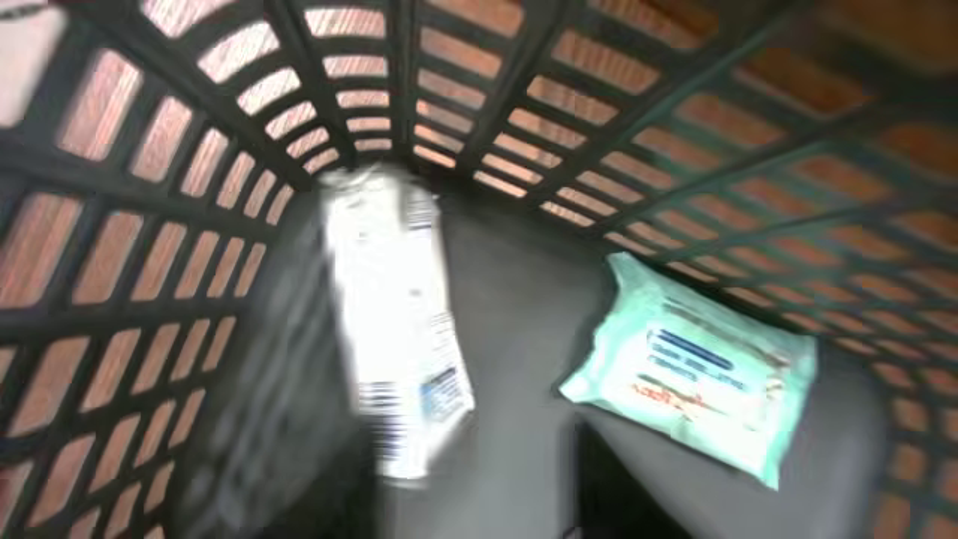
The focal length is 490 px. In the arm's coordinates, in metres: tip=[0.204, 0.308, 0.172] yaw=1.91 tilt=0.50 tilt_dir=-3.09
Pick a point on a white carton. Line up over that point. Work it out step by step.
White carton: at (388, 324)
Where the gripper would land: (433, 347)
Error right in the picture ≈ -0.021 m
Error up in the picture ≈ 0.012 m
Picture right, in the arm's axes = (cos(yaw), sin(yaw)) = (cos(1.91), sin(1.91)) = (-0.333, 0.943)
Picture up, in the arm's axes = (-sin(yaw), cos(yaw)) = (-0.943, -0.333)
Move = error right · picture right + error up · picture up = -0.021 · (-0.333, 0.943) + 0.012 · (-0.943, -0.333) = (-0.004, -0.024) m
Target = tip + move = (0.204, 0.308) + (-0.004, -0.024) = (0.200, 0.284) m
Length of the move = √((-0.004)² + (-0.024)²) = 0.024 m
Lined up to begin with (within 0.02 m)? 0.024 ≥ 0.02, so no
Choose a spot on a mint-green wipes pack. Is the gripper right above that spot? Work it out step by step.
Mint-green wipes pack: at (692, 367)
Where the gripper would land: (433, 347)
Error right in the picture ≈ 0.128 m
Error up in the picture ≈ -0.011 m
Picture right, in the arm's axes = (cos(yaw), sin(yaw)) = (cos(1.91), sin(1.91)) = (-0.333, 0.943)
Picture up, in the arm's axes = (-sin(yaw), cos(yaw)) = (-0.943, -0.333)
Move = error right · picture right + error up · picture up = 0.128 · (-0.333, 0.943) + (-0.011) · (-0.943, -0.333) = (-0.032, 0.124) m
Target = tip + move = (0.204, 0.308) + (-0.032, 0.124) = (0.172, 0.432) m
Length of the move = √((-0.032)² + 0.124²) = 0.128 m
Lined up (within 0.02 m)? 0.128 ≥ 0.02, so no
